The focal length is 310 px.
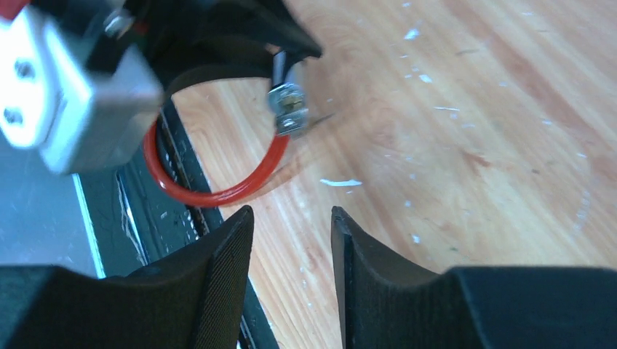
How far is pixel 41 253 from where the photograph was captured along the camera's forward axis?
1.185ft

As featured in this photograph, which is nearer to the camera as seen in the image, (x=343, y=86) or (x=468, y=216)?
(x=468, y=216)

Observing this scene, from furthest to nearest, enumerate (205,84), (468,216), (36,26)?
(205,84) > (468,216) > (36,26)

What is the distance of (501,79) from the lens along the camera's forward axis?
0.228 meters

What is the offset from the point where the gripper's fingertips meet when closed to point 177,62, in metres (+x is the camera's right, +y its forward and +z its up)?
(-0.058, 0.005, 0.074)

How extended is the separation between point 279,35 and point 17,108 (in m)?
0.129

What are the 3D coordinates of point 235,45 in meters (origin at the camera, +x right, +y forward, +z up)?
(-0.044, 0.197, 0.080)

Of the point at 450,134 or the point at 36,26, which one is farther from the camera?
the point at 450,134

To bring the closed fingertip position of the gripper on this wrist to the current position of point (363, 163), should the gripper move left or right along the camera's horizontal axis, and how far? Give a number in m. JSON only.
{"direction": "right", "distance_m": 0.053}

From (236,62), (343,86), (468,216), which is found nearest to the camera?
(236,62)

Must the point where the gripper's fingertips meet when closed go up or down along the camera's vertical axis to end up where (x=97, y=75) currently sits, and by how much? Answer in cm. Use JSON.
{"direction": "up", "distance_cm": 4.6}

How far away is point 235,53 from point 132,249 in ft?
0.772

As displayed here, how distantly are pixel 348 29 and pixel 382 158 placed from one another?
4.84 inches

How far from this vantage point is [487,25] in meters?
0.238

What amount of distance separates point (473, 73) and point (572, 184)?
0.331 ft

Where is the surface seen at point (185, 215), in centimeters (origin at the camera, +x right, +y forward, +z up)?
(-11.8, 30.5, -4.2)

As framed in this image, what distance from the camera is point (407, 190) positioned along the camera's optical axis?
0.780ft

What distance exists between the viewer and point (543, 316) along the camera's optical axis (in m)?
0.030

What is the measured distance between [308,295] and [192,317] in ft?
0.650

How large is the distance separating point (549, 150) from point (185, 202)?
0.298m

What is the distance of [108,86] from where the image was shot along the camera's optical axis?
8.7 cm

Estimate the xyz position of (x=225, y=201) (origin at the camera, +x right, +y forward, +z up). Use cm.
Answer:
(-7.2, 28.0, -2.6)

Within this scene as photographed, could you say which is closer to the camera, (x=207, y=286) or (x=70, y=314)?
(x=70, y=314)

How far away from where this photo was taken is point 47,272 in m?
0.033

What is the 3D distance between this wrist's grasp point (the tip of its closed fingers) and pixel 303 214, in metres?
0.115

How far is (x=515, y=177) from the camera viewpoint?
21.5 cm

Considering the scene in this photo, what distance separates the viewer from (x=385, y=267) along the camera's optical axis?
0.076 meters
